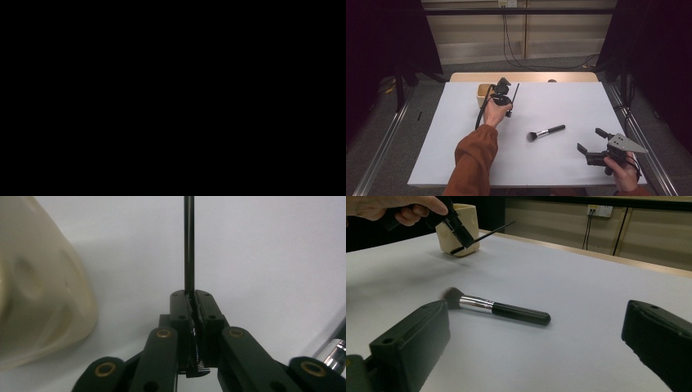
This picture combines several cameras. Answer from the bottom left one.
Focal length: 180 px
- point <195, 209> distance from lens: 17.3cm
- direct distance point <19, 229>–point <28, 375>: 12.0cm
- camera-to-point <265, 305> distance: 17.4cm
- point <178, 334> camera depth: 7.8cm
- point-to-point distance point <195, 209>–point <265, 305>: 11.7cm
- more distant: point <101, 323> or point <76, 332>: point <101, 323>
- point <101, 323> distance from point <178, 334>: 8.6cm
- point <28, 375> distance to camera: 12.4cm
